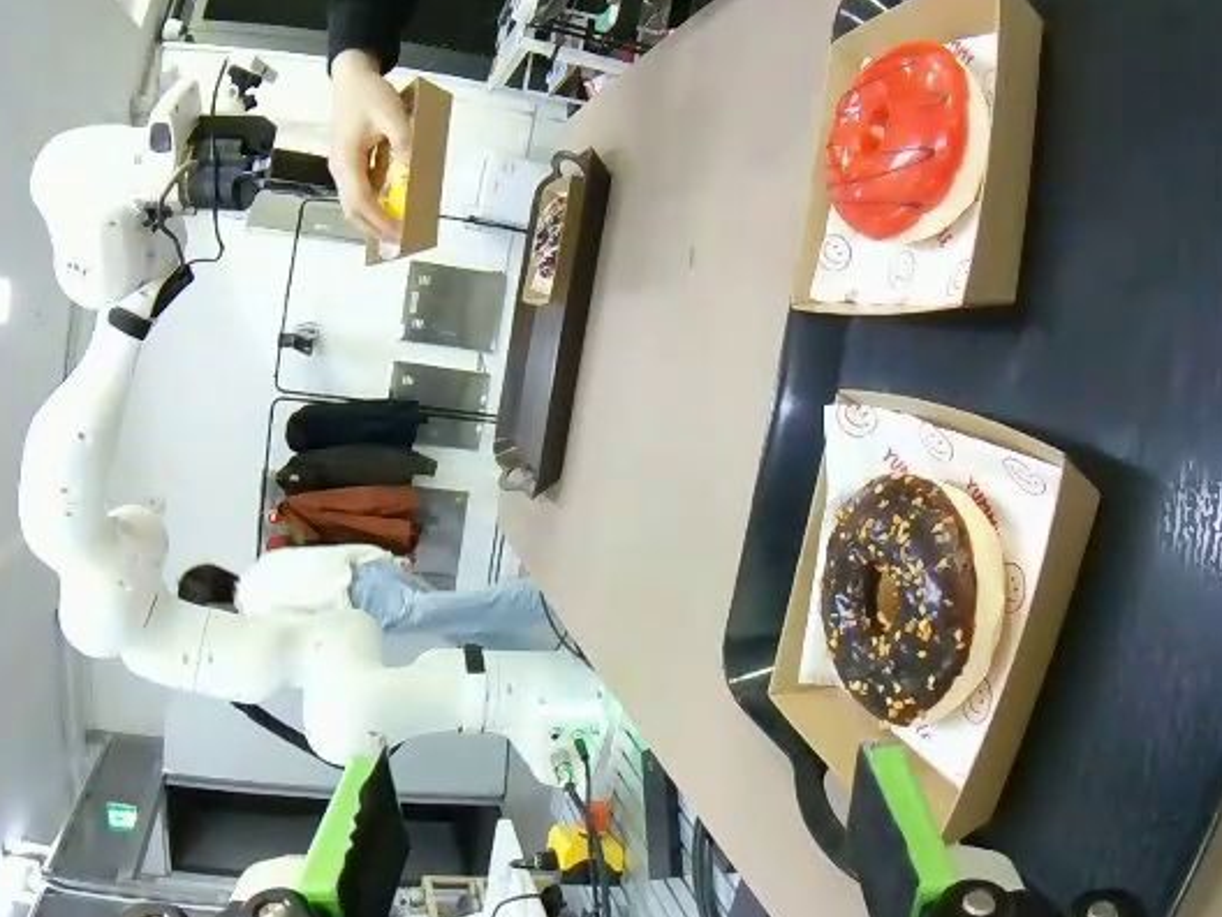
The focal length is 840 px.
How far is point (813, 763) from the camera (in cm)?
36.1
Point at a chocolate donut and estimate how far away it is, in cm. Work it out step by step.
Pixel: (910, 600)
Edges: (911, 475), (911, 723)
Apparent span = 723 - 475 = 248 px
True span ≈ 9.1 cm
Depth = focal length · true span / apparent span = 840 · 9.1 / 248 = 30.8 cm
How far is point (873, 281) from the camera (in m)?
0.36
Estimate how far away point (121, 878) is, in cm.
317.5
